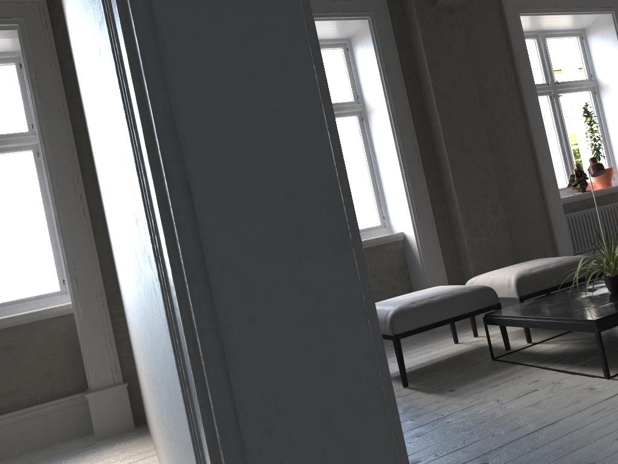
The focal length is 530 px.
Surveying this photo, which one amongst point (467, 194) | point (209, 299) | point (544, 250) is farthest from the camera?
point (544, 250)

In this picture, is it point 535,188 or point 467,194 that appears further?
point 535,188

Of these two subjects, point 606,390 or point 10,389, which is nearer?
point 606,390

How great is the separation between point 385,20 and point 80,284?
3.26 metres

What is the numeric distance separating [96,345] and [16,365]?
555mm

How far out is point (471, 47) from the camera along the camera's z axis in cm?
506

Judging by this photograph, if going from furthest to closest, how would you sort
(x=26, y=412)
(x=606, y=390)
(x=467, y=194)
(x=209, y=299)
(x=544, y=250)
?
1. (x=544, y=250)
2. (x=467, y=194)
3. (x=26, y=412)
4. (x=606, y=390)
5. (x=209, y=299)

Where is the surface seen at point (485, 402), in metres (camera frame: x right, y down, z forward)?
(0.76, 0.84, 2.65)

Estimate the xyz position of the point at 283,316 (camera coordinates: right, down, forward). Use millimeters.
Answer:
(-52, 92, 581)

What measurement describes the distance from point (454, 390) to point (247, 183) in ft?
8.64

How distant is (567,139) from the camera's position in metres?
5.93

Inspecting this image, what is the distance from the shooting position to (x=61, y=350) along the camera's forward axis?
143 inches

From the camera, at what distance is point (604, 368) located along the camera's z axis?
102 inches

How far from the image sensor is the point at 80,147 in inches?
143

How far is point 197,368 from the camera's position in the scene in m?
0.59

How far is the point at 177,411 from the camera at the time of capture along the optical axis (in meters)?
1.17

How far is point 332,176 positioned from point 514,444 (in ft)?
6.14

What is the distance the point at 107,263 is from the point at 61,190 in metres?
0.57

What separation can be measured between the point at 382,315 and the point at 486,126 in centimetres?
255

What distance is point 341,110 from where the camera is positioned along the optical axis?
486 cm

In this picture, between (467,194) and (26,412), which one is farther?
(467,194)

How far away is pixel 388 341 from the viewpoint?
4591mm

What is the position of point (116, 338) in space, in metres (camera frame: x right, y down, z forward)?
(-1.45, 0.72, 3.59)
